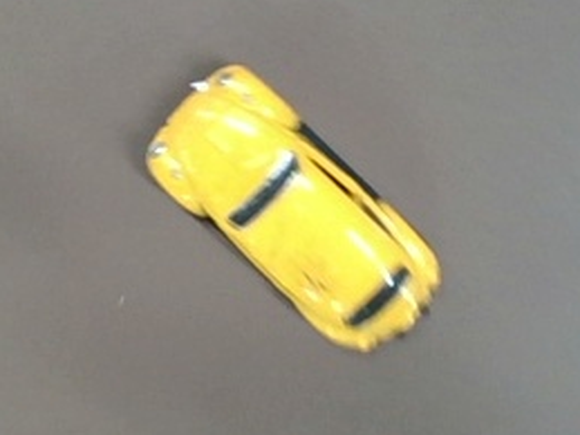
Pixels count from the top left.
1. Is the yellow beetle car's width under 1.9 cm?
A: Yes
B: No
B
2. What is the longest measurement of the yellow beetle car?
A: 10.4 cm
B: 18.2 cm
A
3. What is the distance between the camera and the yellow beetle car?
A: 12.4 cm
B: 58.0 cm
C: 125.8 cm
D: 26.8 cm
D
